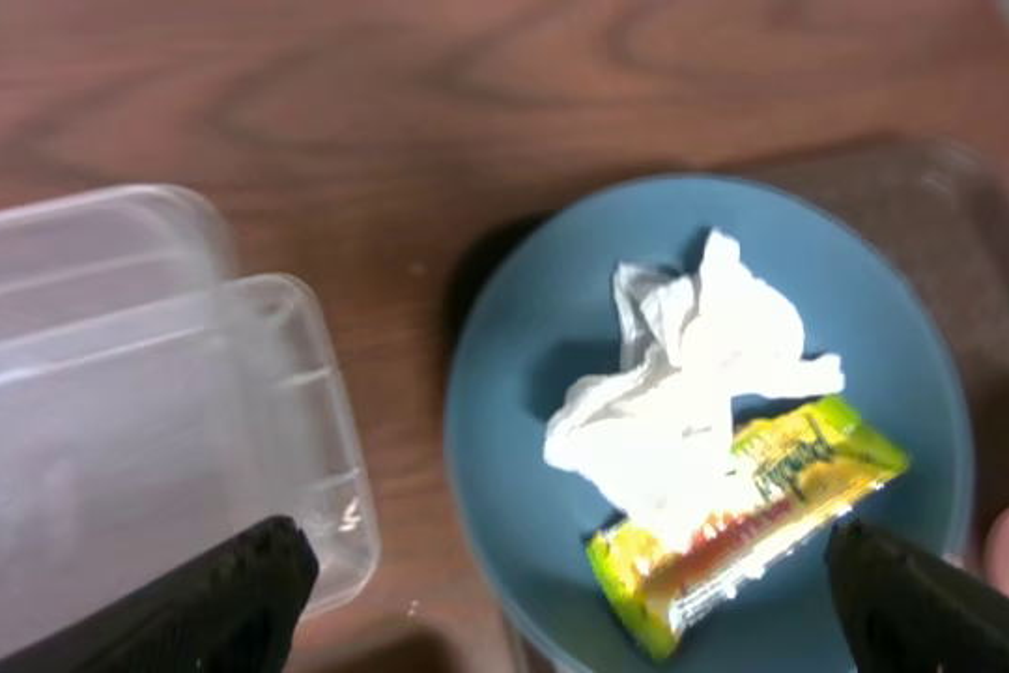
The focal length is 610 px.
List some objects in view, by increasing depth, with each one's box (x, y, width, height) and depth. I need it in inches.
crumpled white tissue: [544, 230, 301, 320]; 9.7 in
blue plate: [447, 176, 526, 497]; 9.9 in
yellow snack wrapper: [587, 396, 323, 264]; 10.0 in

